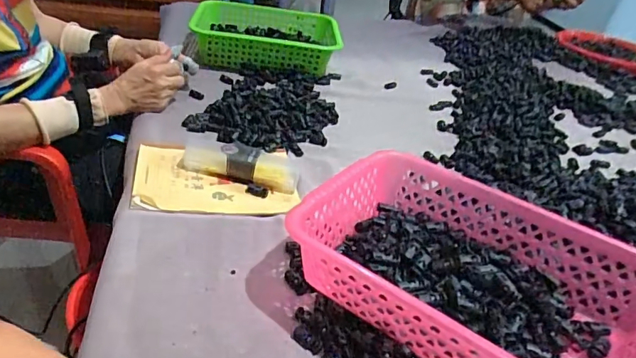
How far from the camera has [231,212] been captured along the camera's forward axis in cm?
56.2

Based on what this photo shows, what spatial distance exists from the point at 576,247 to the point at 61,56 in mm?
800

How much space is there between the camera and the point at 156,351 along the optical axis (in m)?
0.39

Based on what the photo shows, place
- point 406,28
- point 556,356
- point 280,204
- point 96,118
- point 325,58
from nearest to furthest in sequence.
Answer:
point 556,356, point 280,204, point 96,118, point 325,58, point 406,28

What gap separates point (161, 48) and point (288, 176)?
0.37 m

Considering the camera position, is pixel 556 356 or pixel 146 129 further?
pixel 146 129

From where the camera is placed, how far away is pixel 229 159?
0.61m

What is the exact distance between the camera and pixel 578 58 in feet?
4.34

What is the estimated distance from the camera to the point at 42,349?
0.31m

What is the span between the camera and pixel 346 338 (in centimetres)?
42.6

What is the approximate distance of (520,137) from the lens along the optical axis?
0.84 metres

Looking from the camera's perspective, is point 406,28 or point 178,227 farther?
point 406,28

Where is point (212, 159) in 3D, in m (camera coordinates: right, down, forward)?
(-0.147, -0.027, 0.622)

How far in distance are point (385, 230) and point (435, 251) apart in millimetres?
60

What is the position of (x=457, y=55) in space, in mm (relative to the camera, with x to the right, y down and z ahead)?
(326, -301, 1188)

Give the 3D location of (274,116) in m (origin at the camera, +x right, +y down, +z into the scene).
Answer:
(-0.076, -0.102, 0.758)

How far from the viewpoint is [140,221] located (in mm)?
503

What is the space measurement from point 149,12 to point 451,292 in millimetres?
1561

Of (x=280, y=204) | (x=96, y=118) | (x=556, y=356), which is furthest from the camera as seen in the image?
(x=96, y=118)

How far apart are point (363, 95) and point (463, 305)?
59.3 centimetres

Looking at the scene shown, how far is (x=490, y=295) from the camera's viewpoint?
1.482 feet

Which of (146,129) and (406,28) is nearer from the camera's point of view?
(146,129)

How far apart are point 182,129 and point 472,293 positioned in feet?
1.56
